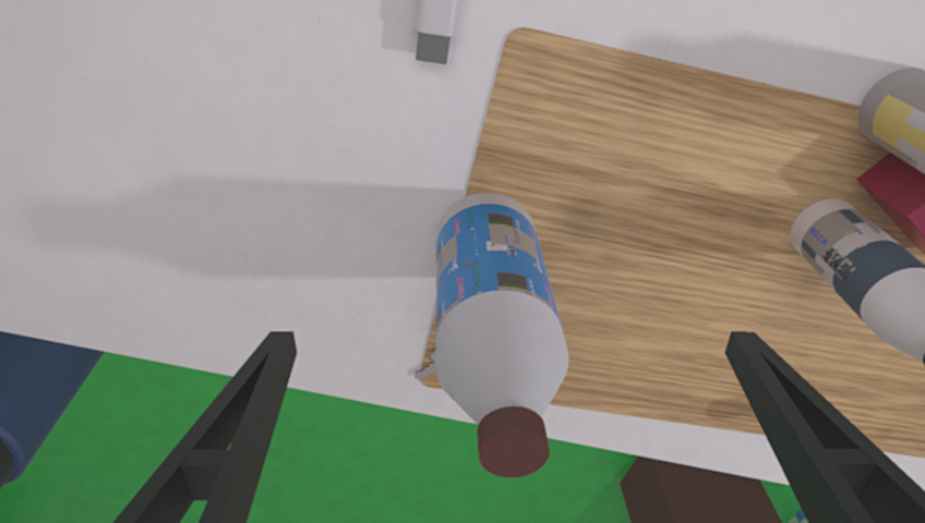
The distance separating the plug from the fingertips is 25.3cm.
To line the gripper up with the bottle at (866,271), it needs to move 21.9cm right.
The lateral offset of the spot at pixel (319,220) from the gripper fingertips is 10.1cm left.
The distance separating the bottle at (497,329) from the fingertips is 17.2cm.
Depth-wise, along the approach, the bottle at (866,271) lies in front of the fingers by 20.2cm.
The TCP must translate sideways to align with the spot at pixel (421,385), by 3.9cm left.
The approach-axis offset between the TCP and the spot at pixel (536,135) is 26.9cm.
